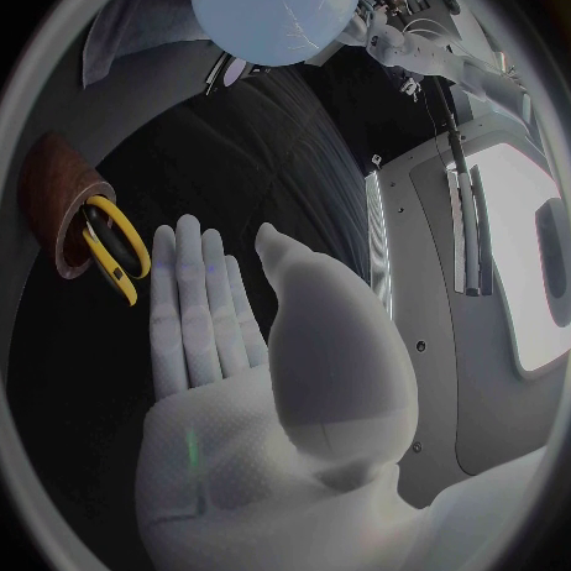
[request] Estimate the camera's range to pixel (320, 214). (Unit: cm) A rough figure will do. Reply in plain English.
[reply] Seen from the camera, pixel (320, 214) lies at a depth of 116 centimetres.
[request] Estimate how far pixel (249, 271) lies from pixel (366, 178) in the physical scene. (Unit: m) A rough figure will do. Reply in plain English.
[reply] distance from pixel (366, 178) to pixel (249, 271) is roughly 2.69 metres
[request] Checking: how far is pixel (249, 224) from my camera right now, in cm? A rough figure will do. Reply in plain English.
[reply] Pixel (249, 224) sits 71 centimetres from the camera.
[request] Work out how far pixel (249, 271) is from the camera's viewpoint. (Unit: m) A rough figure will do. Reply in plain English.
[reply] Relative to the camera, pixel (249, 271) sits at a depth of 0.68 metres.
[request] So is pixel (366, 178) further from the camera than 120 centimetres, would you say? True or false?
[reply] true
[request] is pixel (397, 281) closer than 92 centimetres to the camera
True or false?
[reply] false
